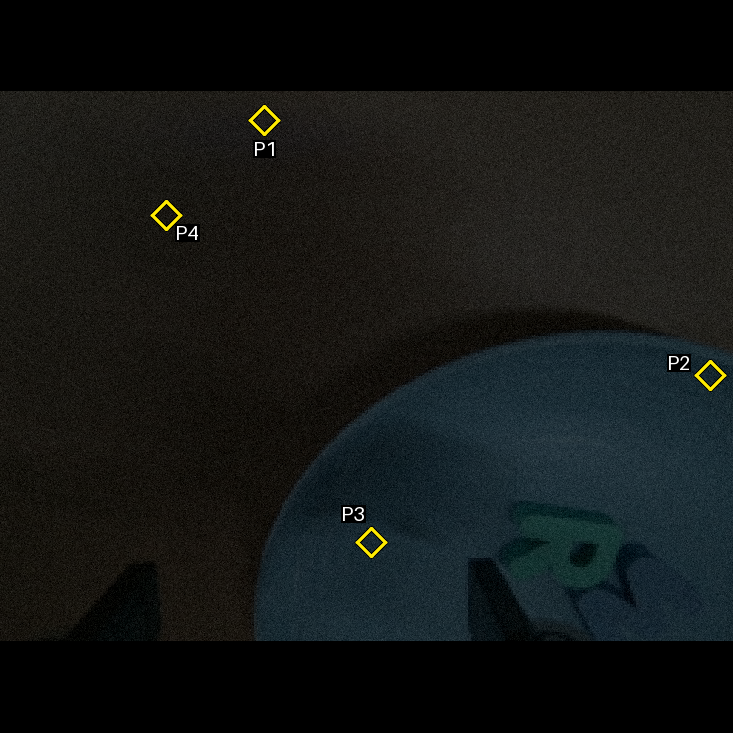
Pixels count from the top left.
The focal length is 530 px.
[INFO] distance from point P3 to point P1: 136mm
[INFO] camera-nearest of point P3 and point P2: point P2
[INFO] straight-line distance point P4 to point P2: 165mm
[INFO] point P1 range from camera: 151mm
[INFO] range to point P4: 157mm
